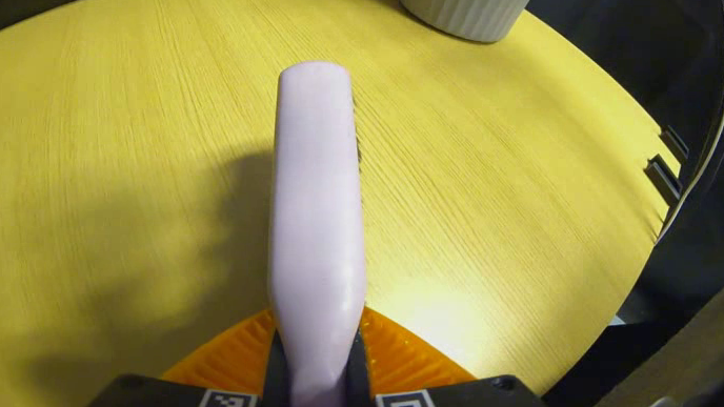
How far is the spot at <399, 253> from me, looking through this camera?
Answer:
Roughly 22.7 centimetres
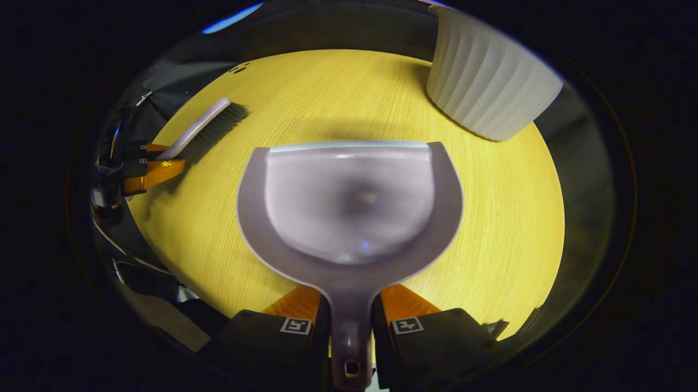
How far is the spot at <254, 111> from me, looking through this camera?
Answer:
Roughly 26.5 centimetres
